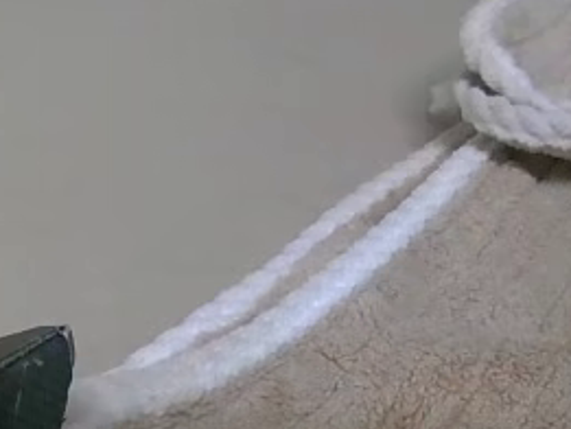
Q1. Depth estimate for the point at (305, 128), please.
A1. 27.8 cm

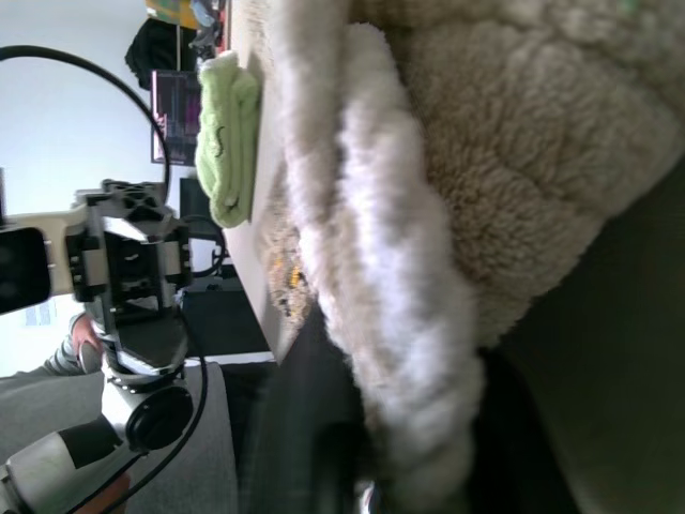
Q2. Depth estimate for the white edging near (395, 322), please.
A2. 5.6 cm

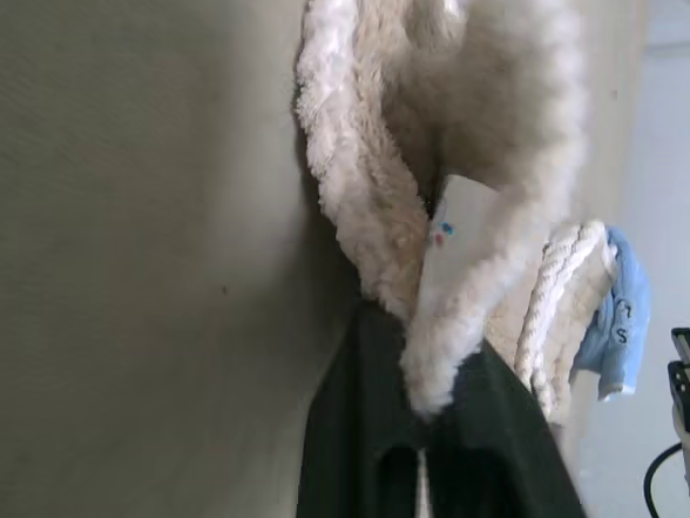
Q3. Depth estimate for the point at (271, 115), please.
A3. 8.1 cm

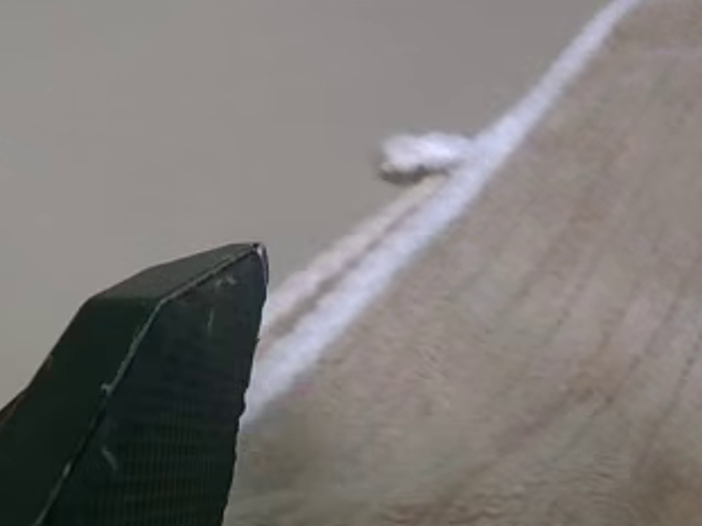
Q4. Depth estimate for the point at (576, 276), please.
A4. 21.6 cm

